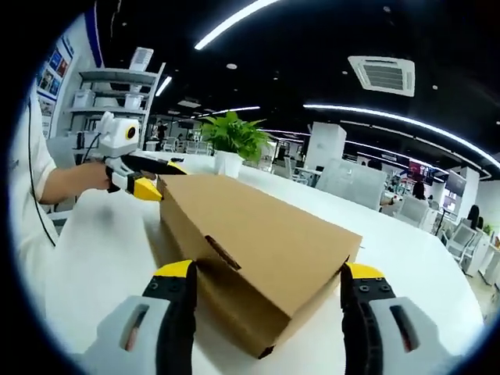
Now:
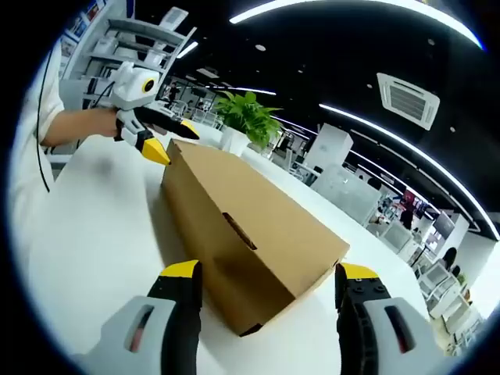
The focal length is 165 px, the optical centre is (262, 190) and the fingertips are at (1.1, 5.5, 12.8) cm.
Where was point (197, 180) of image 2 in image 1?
[181, 209]
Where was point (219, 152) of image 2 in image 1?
[208, 178]
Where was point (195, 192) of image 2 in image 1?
[182, 223]
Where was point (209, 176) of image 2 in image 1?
[194, 205]
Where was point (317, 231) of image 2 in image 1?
[321, 233]
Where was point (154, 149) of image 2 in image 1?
[145, 188]
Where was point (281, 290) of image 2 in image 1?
[275, 309]
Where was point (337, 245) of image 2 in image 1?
[348, 240]
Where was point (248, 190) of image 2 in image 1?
[237, 209]
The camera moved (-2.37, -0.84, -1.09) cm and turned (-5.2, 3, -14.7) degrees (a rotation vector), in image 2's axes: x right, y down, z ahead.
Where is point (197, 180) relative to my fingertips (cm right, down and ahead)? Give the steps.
Same point in image 1: (181, 209)
Lens distortion: too large to triangulate
Depth by eye ~ 16.1 cm
Right of the camera ~ -6.8 cm
Down from the camera ~ -1.1 cm
Offset = (right, down, depth) - fingertips = (-6.8, -1.1, 16.1) - (1.1, 5.5, 12.8) = (-7.9, -6.6, 3.3) cm
Between the fingers? no
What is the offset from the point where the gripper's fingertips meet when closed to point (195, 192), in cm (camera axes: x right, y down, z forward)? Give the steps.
Same point in image 1: (182, 223)
Lens distortion: too large to triangulate
Depth by eye ~ 16.2 cm
Right of the camera ~ -7.0 cm
Down from the camera ~ 0.2 cm
Offset = (right, down, depth) - fingertips = (-7.0, 0.2, 16.2) - (1.1, 5.5, 12.8) = (-8.1, -5.3, 3.4) cm
Between the fingers? no
